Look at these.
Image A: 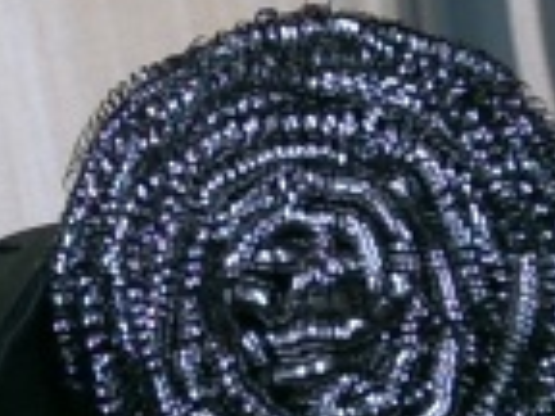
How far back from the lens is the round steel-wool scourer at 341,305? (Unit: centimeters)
6.4 centimetres.
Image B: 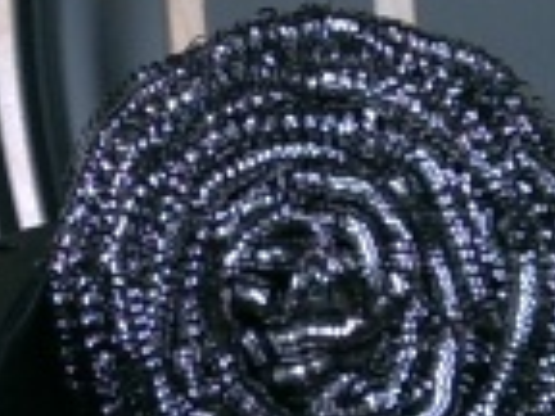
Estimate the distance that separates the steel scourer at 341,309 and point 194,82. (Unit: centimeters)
2.2 centimetres.
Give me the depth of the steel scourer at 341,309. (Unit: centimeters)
6.4 centimetres.
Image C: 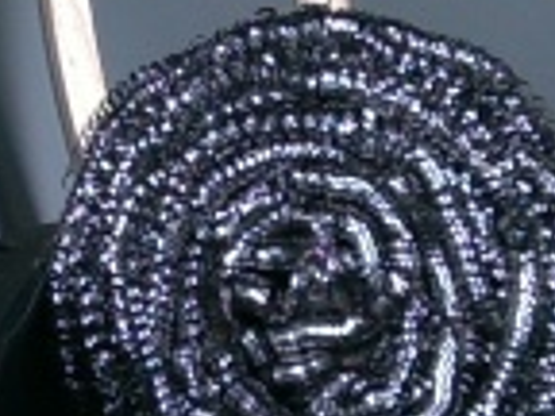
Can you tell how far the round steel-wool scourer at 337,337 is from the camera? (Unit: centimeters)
6.3 centimetres.
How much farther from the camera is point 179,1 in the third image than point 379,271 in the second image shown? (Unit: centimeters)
6.9 centimetres.
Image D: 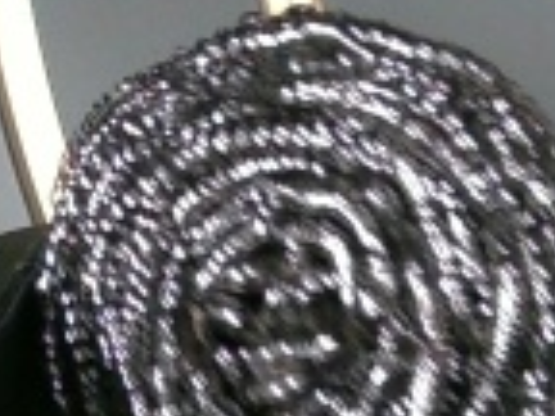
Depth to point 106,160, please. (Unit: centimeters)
7.0 centimetres.
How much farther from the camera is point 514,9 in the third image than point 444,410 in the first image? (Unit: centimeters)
6.8 centimetres.
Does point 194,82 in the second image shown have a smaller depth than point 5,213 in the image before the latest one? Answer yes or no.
Yes.
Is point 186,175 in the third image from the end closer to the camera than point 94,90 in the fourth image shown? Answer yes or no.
Yes.
